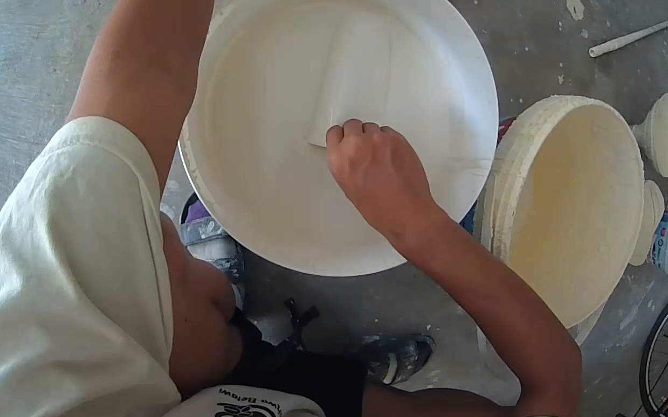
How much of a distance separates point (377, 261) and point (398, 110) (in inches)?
6.89

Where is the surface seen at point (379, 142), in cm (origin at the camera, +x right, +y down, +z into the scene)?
(3.8, -5.4, 26.8)

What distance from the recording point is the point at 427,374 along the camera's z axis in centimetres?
70.1

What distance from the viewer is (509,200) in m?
0.300

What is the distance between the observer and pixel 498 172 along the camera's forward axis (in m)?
0.320

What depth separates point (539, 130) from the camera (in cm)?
29.4

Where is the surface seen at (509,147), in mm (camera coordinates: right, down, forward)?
(191, -60, 318)

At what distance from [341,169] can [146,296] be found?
183 millimetres

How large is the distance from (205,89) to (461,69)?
10.53 inches

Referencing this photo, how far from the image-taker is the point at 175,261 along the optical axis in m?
0.191

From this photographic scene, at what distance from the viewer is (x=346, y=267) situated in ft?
0.981

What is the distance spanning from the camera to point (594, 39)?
58.7cm

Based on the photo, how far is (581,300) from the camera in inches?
15.57

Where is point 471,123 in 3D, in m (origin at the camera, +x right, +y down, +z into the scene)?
(0.148, -0.086, 0.323)

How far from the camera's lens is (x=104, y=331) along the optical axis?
0.317 feet
